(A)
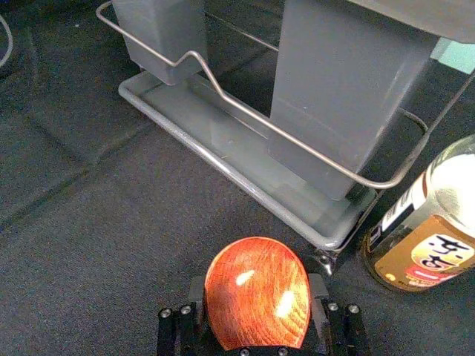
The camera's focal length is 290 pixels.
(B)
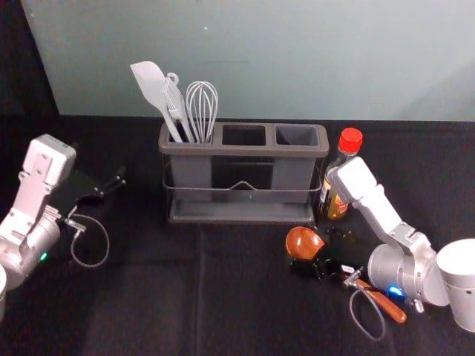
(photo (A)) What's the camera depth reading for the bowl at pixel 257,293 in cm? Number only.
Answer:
18.0
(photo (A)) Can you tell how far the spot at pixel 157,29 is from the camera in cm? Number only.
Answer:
19.2
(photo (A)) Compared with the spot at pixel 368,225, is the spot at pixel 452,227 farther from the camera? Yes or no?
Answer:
no
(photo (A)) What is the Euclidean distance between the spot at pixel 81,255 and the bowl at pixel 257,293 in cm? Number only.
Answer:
12.2
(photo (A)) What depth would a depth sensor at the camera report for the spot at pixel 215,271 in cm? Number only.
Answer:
18.2
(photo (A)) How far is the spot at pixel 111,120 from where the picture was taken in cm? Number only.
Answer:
26.5
